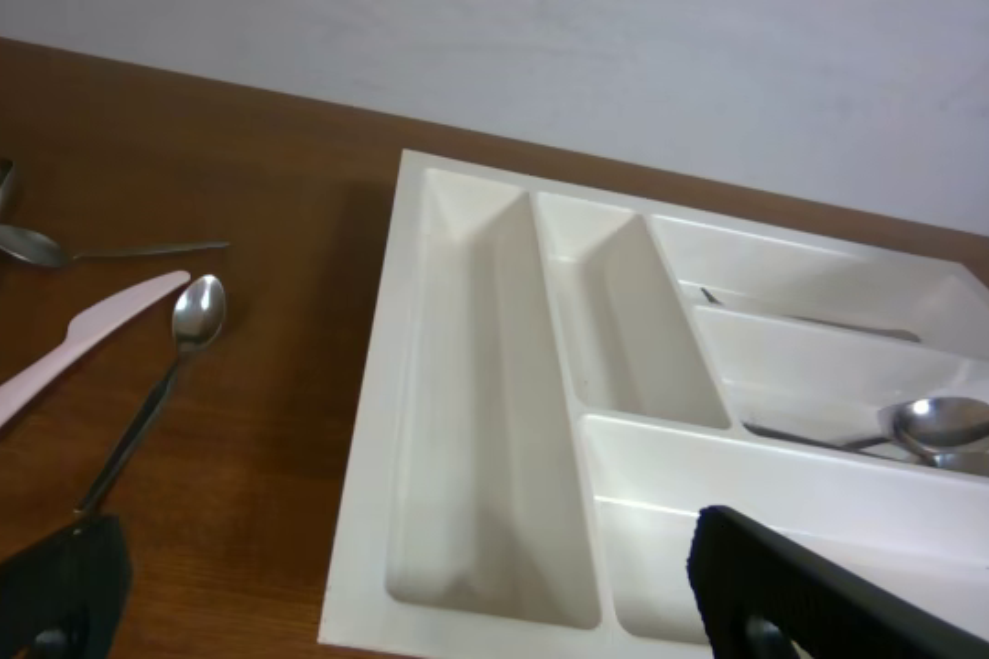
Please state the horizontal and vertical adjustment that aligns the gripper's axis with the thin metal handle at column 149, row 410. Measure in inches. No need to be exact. left by 5 and down by 3
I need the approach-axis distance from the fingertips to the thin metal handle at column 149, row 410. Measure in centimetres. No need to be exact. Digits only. 16
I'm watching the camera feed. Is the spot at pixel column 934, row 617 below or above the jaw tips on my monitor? below
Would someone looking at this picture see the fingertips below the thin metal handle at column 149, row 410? yes
